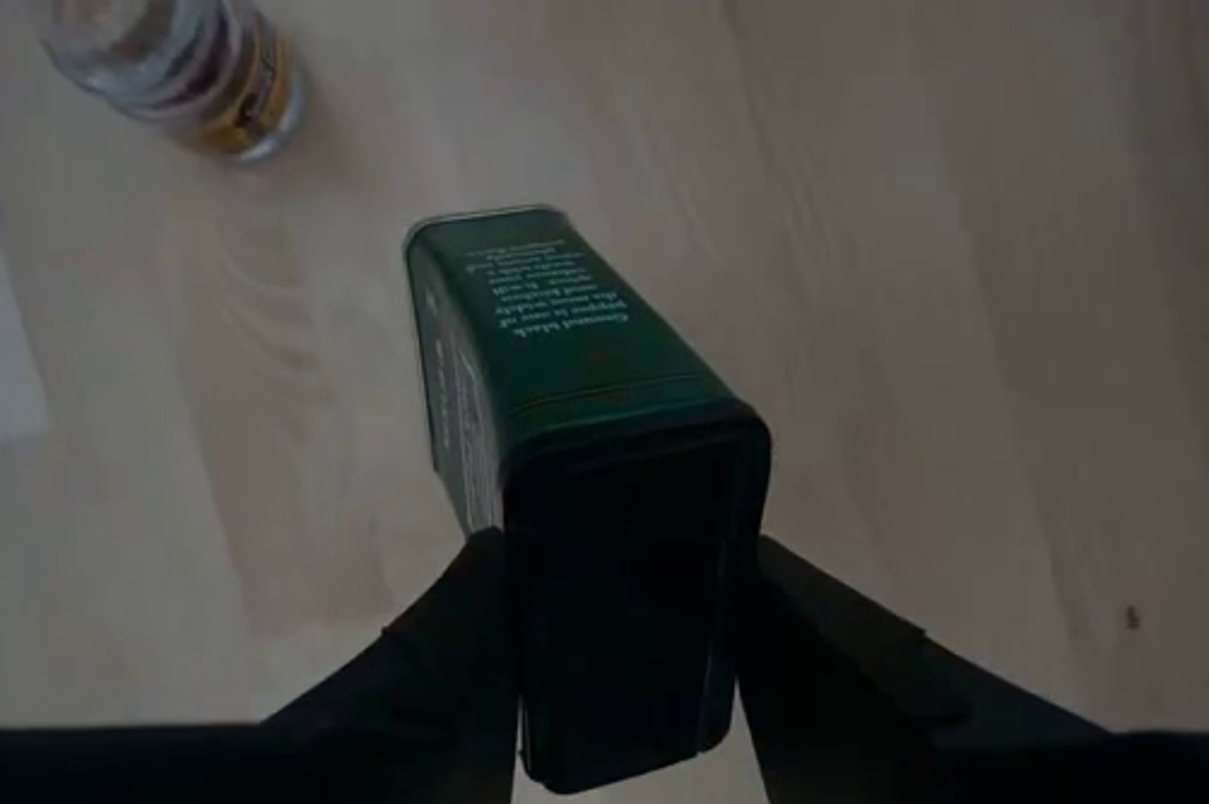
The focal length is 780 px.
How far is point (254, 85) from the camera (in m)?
0.19
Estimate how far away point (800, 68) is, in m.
0.20
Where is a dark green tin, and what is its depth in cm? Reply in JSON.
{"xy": [600, 444], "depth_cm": 8.2}
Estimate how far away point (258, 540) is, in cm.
22.3
